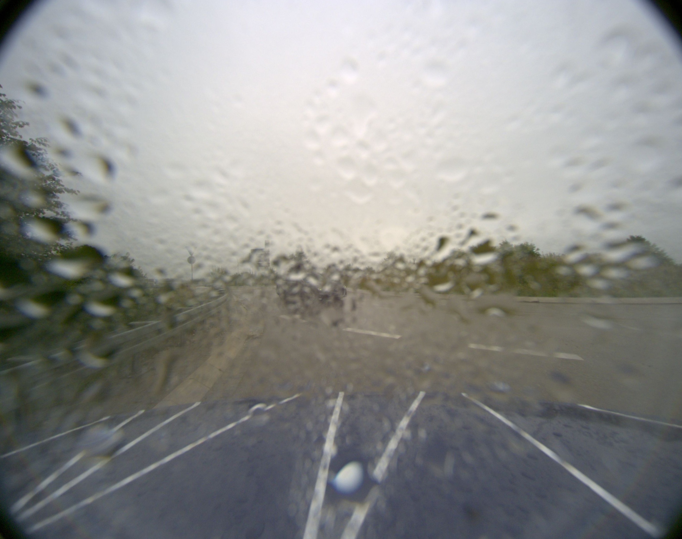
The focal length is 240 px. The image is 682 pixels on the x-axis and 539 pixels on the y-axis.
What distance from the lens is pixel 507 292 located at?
37.5 ft

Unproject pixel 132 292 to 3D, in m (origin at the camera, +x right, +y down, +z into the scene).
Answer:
(-8.22, 0.78, 9.40)

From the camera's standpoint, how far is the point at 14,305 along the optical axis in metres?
5.67

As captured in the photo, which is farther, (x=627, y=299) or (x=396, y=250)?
(x=396, y=250)

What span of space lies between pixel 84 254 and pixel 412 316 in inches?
368

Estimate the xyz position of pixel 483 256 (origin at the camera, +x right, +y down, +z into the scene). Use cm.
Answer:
(1083, -115, 1832)

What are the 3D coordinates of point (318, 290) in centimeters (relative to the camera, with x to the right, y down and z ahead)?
(-106, 82, 1079)

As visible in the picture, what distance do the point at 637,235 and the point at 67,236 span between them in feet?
171

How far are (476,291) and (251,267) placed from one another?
23.2 m

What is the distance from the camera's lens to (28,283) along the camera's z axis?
220 inches

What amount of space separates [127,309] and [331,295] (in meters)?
7.40

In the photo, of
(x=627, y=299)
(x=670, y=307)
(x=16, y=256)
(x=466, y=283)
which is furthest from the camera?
(x=466, y=283)

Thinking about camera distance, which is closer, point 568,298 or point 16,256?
point 16,256

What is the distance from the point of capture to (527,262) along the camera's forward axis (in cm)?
1539

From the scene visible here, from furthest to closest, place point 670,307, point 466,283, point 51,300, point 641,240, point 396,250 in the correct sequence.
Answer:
1. point 396,250
2. point 641,240
3. point 466,283
4. point 670,307
5. point 51,300

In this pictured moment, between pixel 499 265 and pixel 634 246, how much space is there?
31.6 m

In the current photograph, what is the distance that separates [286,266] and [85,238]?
121ft

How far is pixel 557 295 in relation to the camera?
981 cm

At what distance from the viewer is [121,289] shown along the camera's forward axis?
9.15 meters

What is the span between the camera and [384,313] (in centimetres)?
864

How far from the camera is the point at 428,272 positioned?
56.3 feet

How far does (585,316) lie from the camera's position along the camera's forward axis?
7.06 metres

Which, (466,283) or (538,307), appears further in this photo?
(466,283)
